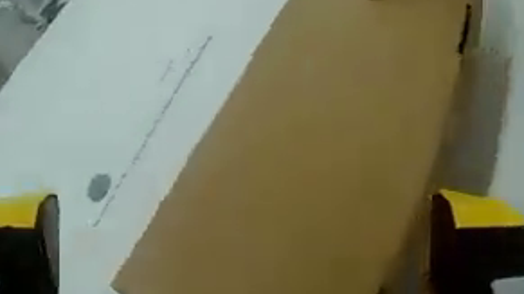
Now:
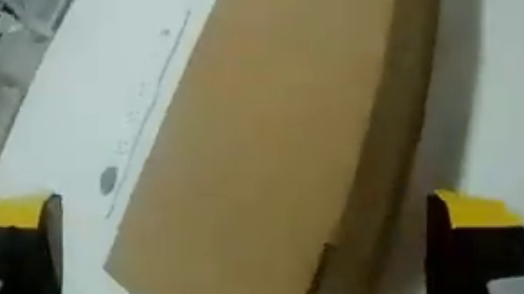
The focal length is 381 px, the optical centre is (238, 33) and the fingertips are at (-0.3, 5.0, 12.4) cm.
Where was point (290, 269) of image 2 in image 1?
out of view
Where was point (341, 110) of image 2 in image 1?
[400, 167]
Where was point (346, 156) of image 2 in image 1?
[403, 209]
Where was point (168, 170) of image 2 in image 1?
[200, 194]
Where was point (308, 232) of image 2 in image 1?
[358, 281]
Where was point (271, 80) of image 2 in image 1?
[329, 127]
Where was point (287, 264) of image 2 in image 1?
out of view
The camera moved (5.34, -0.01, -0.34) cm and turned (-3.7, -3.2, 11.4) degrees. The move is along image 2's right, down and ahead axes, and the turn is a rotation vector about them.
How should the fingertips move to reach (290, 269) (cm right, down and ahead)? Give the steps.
Same point in image 1: out of view, so can't triangulate
Depth by eye ≈ 14.5 cm
Right of the camera ≈ 2.3 cm
Down from the camera ≈ 10.5 cm
From the fingertips = (right, down, depth) − fingertips = (2.3, 10.5, 14.5) − (-0.3, 5.0, 12.4) = (2.6, 5.5, 2.1) cm
Between the fingers? no
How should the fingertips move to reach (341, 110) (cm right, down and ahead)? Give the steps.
Same point in image 1: (400, 167)
Lens distortion: too large to triangulate
Depth by eye ≈ 17.6 cm
Right of the camera ≈ 5.0 cm
Down from the camera ≈ 3.7 cm
From the fingertips = (right, down, depth) − fingertips = (5.0, 3.7, 17.6) − (-0.3, 5.0, 12.4) = (5.3, -1.3, 5.2) cm
Between the fingers? no
